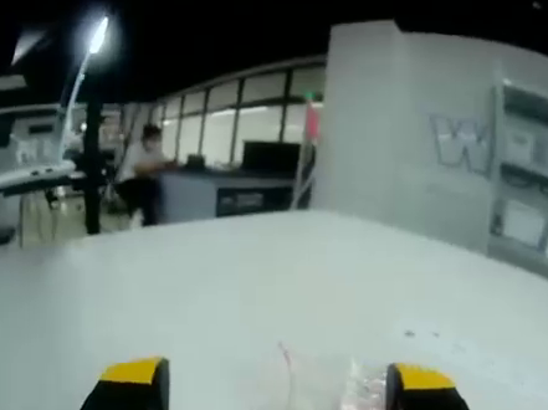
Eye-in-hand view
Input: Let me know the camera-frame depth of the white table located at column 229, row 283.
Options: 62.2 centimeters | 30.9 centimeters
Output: 30.9 centimeters
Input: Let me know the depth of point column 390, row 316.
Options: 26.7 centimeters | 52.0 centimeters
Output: 26.7 centimeters
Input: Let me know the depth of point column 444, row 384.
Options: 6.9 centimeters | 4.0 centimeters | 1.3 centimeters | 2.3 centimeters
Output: 6.9 centimeters
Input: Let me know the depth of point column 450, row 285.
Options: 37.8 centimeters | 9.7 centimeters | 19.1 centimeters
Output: 37.8 centimeters
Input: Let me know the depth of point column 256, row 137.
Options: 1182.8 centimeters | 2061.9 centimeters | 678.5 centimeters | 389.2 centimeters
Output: 389.2 centimeters
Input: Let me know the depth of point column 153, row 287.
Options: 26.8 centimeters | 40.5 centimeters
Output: 26.8 centimeters
